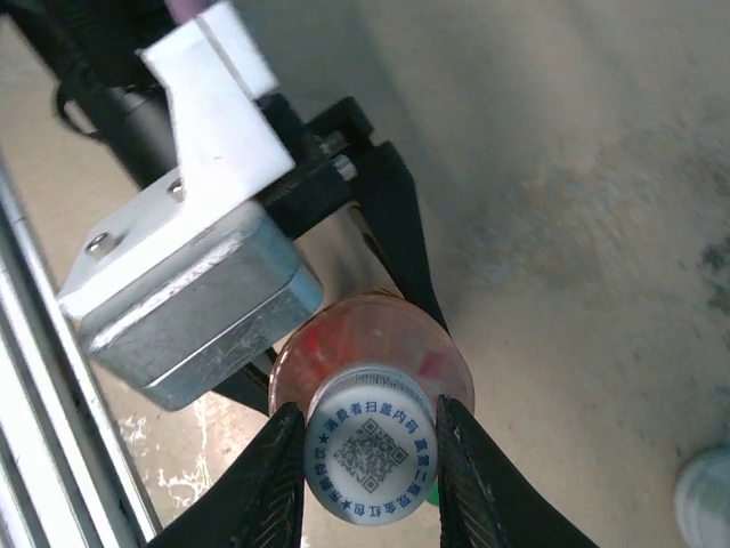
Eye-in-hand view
Q: sideways + vertical offset from gripper axis to the white cap @ [371, 458]
Use cm.
A: 0.0 cm to the left and 0.2 cm down.
